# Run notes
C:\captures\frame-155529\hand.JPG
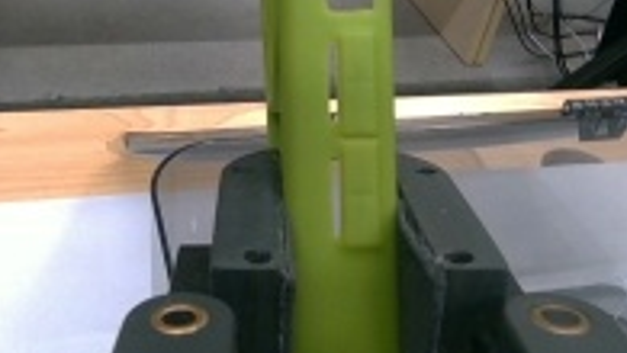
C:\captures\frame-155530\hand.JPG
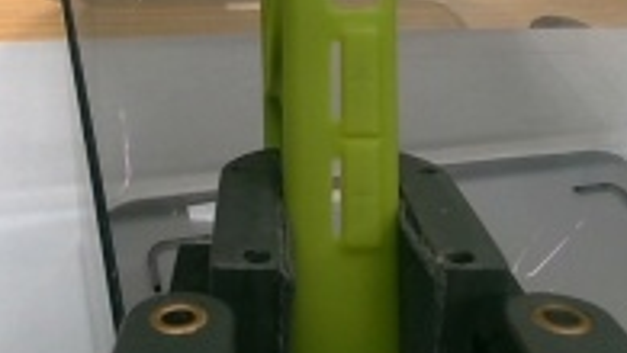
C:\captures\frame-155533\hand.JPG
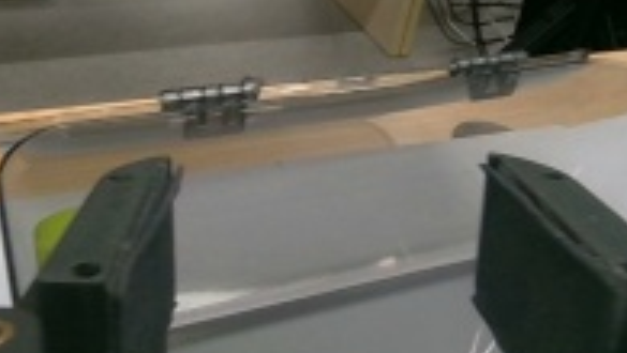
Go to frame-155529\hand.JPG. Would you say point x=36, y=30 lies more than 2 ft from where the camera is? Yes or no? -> yes
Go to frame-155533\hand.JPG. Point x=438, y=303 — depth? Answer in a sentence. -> The distance from the camera to point x=438, y=303 comes out to 1.0 ft.
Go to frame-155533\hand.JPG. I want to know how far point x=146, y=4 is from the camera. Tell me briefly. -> From the lens, point x=146, y=4 is about 5.9 ft away.
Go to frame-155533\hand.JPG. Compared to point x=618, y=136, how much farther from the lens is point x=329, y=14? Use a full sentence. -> From the viewpoint, point x=329, y=14 is farther than point x=618, y=136 by approximately 5.3 ft.
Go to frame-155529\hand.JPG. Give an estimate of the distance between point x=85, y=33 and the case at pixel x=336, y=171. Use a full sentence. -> The straight-line distance between point x=85, y=33 and the case at pixel x=336, y=171 is 5.4 ft.
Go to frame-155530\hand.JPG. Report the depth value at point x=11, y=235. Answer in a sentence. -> The distance from the camera to point x=11, y=235 comes out to 0.7 ft.
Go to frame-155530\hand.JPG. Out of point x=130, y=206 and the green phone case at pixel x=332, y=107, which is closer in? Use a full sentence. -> For point x=130, y=206 versus the green phone case at pixel x=332, y=107, closer to the camera is the green phone case at pixel x=332, y=107.
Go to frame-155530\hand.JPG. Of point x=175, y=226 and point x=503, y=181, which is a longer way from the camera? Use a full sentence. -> When point x=175, y=226 and point x=503, y=181 are compared by camera distance, the farther is point x=503, y=181.
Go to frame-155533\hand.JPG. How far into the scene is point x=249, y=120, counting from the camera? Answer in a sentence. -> The distance from the camera to point x=249, y=120 comes out to 0.7 ft.
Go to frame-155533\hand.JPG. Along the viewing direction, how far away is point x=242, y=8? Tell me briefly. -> Measured from the camera, point x=242, y=8 is 6.1 ft away.
